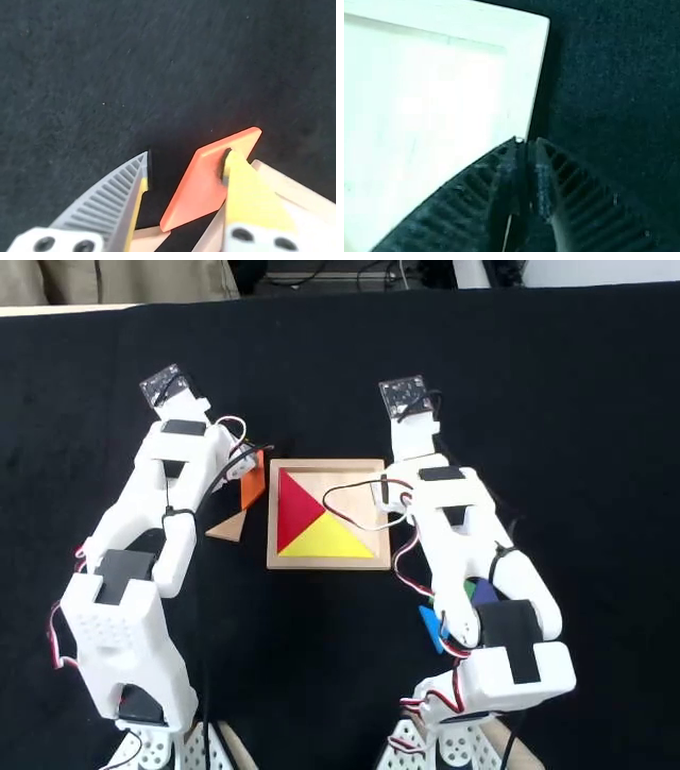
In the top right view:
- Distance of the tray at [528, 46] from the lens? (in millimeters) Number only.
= 134
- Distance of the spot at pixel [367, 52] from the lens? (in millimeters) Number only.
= 139
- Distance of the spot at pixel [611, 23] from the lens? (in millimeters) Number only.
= 133
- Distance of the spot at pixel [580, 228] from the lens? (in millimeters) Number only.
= 98
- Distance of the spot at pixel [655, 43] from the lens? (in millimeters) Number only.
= 133
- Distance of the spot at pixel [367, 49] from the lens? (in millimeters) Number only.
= 139
